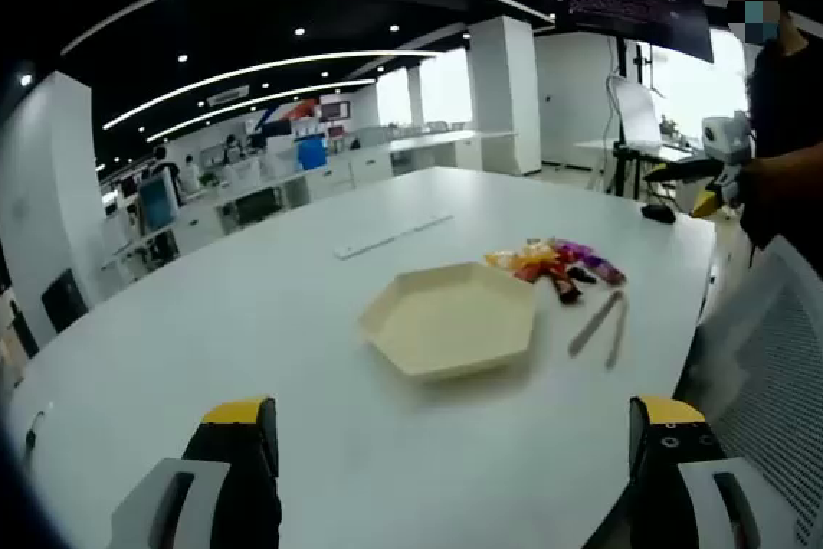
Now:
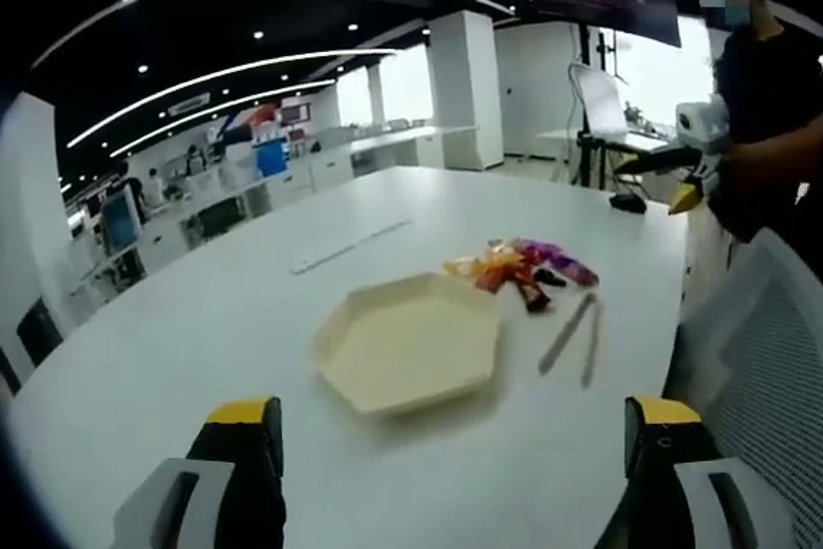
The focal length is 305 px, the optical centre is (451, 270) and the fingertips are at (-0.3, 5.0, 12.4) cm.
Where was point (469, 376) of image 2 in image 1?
[506, 350]
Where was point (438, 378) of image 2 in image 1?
[478, 351]
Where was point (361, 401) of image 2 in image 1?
[408, 366]
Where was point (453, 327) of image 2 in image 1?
[493, 311]
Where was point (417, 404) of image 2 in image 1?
[458, 371]
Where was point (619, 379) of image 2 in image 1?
[638, 371]
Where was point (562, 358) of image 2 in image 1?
[590, 344]
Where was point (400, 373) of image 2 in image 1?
[444, 346]
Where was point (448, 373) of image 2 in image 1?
[487, 348]
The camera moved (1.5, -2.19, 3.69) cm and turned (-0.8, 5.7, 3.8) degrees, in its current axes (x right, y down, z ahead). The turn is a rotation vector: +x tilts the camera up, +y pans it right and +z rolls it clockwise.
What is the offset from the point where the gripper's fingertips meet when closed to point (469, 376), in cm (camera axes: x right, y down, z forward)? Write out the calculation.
Same point in image 1: (506, 350)
Lens distortion: small
Corrected for the turn = (506, 350) rotated by (0.8, -5.7, -3.8) degrees = (480, 342)
Disparity in y = 342 - 376 = -34 px
Pixels from centre = 342 - 270 = 72 px
Depth = (focal length * move down - pixels from centre * move ahead) / disparity = (305 * (-2.19) - 72 * 3.69) / (-34) = (-667.95 - 265.68) / (-34) = -933.63 / (-34) = 27.5 cm
Right of the camera ~ 1.7 cm
Down from the camera ~ 10.1 cm
From the fingertips = (right, down, depth) - fingertips = (1.7, 10.1, 27.5) - (-0.3, 5.0, 12.4) = (2.0, 5.1, 15.1) cm
If I closed now, would that point be between the fingertips? no
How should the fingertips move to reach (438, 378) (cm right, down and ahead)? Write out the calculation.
Same point in image 1: (478, 351)
Lens distortion: small
Corrected for the turn = (478, 351) rotated by (0.8, -5.7, -3.8) degrees = (453, 345)
Disparity in y = 345 - 378 = -33 px
Pixels from centre = 345 - 270 = 75 px
Depth = (focal length * move down - pixels from centre * move ahead) / disparity = (305 * (-2.19) - 75 * 3.69) / (-33) = (-667.95 - 276.75) / (-33) = -944.7 / (-33) = 28.6 cm
Right of the camera ~ -1.3 cm
Down from the camera ~ 10.6 cm
From the fingertips = (right, down, depth) - fingertips = (-1.3, 10.6, 28.6) - (-0.3, 5.0, 12.4) = (-1.0, 5.6, 16.2) cm
If I closed now, would that point be between the fingertips? no
